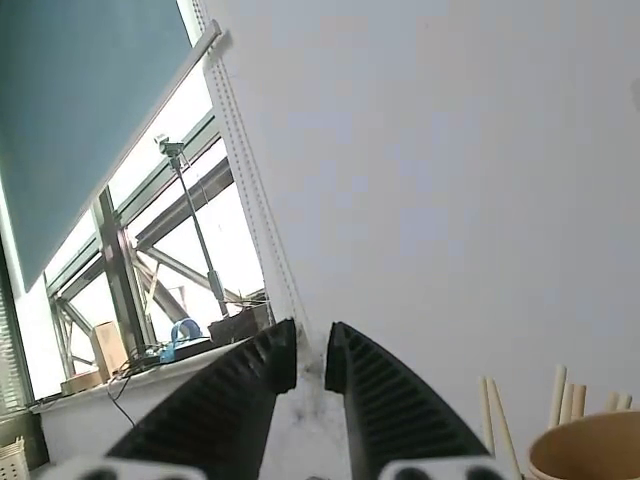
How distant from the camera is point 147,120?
3.326 ft

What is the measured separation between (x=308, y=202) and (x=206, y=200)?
0.606m

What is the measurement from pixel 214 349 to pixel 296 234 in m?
0.311

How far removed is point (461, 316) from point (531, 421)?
0.132m

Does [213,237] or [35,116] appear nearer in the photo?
[213,237]

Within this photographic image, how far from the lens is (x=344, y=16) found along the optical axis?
1.929 feet

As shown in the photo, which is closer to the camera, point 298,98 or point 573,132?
point 573,132

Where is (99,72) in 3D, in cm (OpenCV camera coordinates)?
(-57.9, -42.2, 113.5)

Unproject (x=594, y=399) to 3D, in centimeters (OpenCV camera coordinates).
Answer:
(26.3, 15.8, 45.0)

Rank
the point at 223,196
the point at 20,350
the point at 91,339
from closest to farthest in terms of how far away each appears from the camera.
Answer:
the point at 223,196
the point at 91,339
the point at 20,350

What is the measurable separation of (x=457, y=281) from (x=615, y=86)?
0.816 feet

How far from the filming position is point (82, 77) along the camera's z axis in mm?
1208

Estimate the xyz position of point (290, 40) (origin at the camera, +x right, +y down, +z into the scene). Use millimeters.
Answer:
(-58, -290, 656)

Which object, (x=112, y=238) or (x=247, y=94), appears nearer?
(x=247, y=94)

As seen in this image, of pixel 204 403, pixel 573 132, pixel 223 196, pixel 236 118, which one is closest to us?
pixel 204 403

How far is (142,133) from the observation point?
3.423 feet

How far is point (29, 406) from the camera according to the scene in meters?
1.966

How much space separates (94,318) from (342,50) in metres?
1.566

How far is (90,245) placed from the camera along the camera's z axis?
1.693 m

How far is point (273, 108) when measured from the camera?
69.6 centimetres

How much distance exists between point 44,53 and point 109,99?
46.2cm

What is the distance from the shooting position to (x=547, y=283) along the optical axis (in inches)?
18.30

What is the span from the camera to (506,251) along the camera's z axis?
19.20 inches
